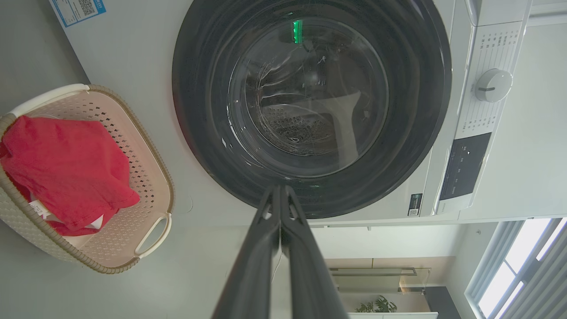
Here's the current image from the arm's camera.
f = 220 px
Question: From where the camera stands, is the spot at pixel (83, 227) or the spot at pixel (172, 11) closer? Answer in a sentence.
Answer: The spot at pixel (172, 11) is closest.

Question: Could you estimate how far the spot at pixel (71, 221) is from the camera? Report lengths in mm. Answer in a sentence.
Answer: It's about 322 mm away.

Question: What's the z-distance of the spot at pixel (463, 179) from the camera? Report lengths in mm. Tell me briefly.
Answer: Approximately 378 mm.

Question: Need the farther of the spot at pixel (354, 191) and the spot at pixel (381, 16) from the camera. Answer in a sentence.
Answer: The more distant is the spot at pixel (354, 191).

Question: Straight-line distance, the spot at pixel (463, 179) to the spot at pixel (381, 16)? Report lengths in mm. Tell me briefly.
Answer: About 310 mm.

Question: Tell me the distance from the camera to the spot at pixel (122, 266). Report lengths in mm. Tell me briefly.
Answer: 325 mm, roughly.

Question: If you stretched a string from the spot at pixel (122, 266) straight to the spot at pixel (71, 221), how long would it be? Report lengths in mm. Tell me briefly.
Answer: Somewhere around 106 mm.

